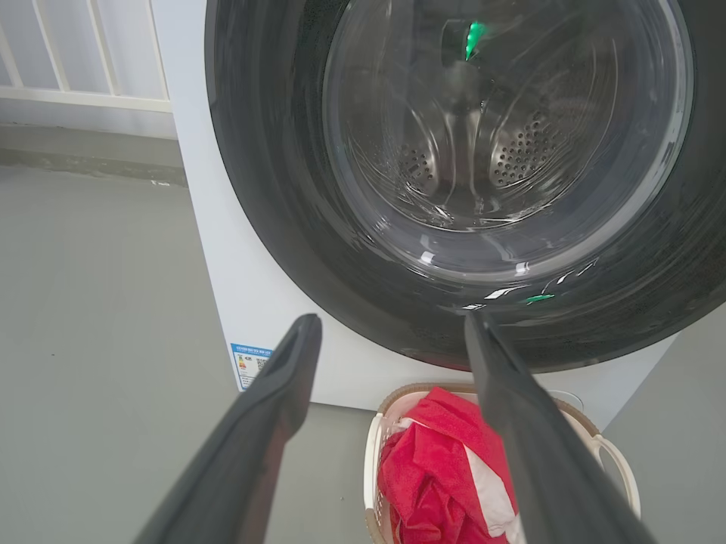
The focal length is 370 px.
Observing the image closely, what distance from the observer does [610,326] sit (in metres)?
0.362

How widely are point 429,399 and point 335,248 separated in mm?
237

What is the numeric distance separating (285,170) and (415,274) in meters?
0.176

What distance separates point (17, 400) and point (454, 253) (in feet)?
2.479

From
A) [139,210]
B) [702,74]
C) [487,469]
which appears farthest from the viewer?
[139,210]

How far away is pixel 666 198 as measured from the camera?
30.4cm

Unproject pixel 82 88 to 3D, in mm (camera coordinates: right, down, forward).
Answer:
(-875, -574, 1158)

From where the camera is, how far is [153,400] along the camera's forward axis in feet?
2.112

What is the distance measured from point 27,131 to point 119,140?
35.2 cm

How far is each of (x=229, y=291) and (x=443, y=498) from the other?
1.206ft

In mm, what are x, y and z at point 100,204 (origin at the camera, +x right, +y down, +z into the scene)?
(-785, -203, 1137)

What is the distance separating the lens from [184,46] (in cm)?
35.1

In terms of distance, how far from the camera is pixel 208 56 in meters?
0.316

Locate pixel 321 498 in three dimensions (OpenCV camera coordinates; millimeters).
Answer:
(-58, 314, 520)

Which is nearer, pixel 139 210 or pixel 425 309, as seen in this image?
pixel 425 309

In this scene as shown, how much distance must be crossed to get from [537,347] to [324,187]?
0.290m

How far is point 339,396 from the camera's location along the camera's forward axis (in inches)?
23.60

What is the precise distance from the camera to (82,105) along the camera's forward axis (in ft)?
3.960

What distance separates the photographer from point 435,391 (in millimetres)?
486

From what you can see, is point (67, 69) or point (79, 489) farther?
point (67, 69)

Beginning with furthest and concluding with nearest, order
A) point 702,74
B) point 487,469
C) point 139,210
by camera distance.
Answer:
point 139,210 → point 487,469 → point 702,74

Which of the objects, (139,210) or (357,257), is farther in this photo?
(139,210)

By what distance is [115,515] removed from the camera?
1.634 feet
